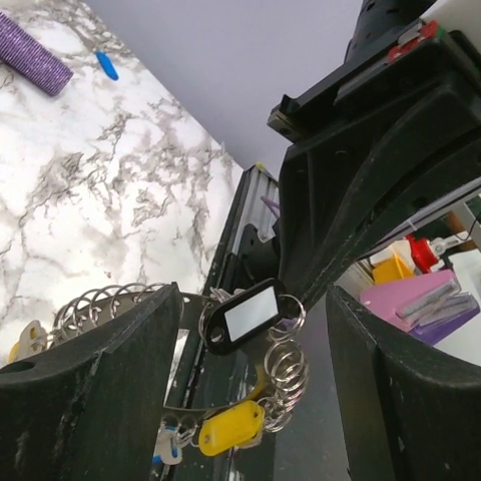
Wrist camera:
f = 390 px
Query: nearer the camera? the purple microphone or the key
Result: key
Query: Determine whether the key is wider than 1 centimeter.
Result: yes
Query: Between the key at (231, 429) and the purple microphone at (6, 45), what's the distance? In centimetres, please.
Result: 43.9
